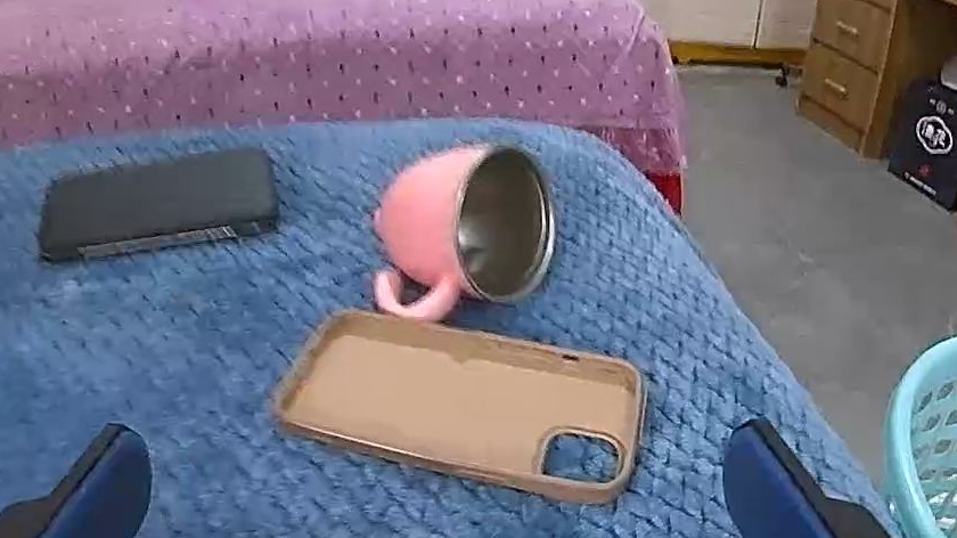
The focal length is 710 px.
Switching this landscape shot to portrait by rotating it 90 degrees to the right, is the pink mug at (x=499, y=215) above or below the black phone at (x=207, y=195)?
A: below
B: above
A
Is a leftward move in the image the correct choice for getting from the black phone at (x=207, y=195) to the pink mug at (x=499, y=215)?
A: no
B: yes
A
